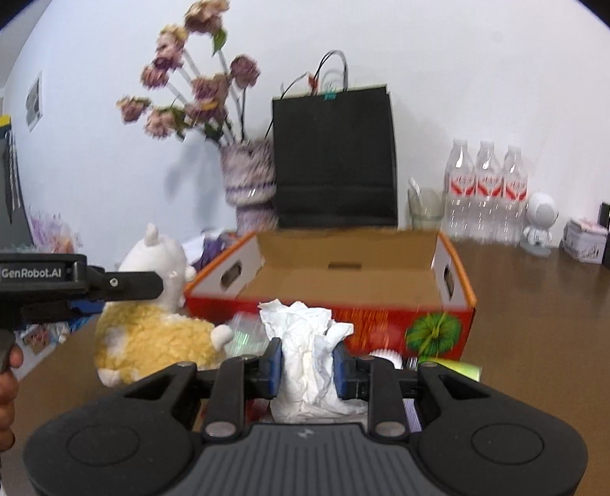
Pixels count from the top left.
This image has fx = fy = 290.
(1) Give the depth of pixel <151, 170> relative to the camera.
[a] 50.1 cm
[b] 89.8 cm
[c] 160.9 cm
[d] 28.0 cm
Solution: b
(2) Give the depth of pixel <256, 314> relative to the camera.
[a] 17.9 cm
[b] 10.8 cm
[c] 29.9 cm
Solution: c
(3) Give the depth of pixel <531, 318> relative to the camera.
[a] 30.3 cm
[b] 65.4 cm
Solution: a
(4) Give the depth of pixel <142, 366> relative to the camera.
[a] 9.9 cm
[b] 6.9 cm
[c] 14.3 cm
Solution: c
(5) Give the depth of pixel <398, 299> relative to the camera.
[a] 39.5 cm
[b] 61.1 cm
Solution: a
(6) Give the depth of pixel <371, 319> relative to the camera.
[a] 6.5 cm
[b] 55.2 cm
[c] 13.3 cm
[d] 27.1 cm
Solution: d
